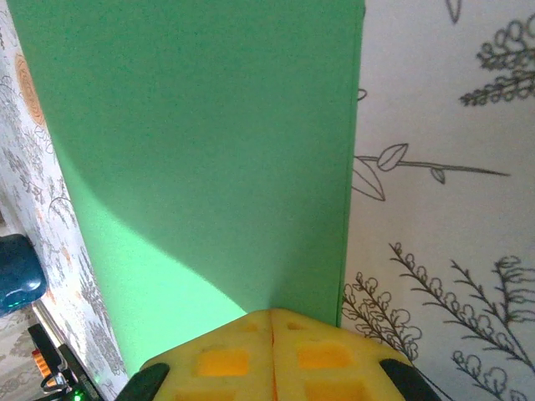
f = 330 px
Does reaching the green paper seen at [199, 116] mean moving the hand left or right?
Left.
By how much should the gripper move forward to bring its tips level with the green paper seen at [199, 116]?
Roughly 0.6 inches.
